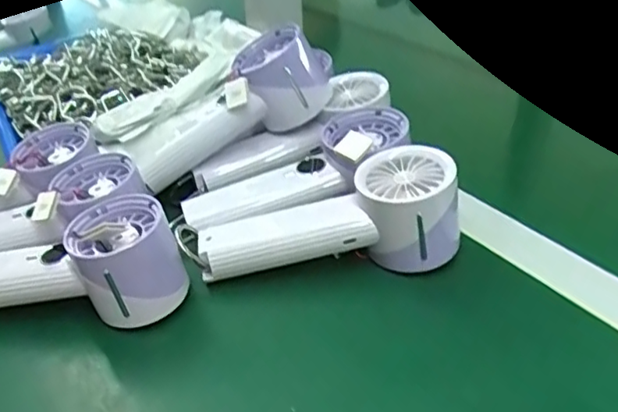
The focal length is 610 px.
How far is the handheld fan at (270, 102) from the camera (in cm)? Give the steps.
Opposite edges: (140, 173), (316, 55)
Real size ≈ 17.0 cm
Size in pixels = √((316 - 140)² + (173 - 55)²) = 212 px
Distance = focal length × real size / size in pixels = 610 × 17.0 / 212 = 48.9 cm
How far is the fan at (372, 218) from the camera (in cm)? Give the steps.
Opposite edges: (175, 228), (458, 216)
Real size ≈ 19.0 cm
Size in pixels = √((458 - 175)² + (228 - 216)²) = 283 px
Distance = focal length × real size / size in pixels = 610 × 19.0 / 283 = 41.0 cm
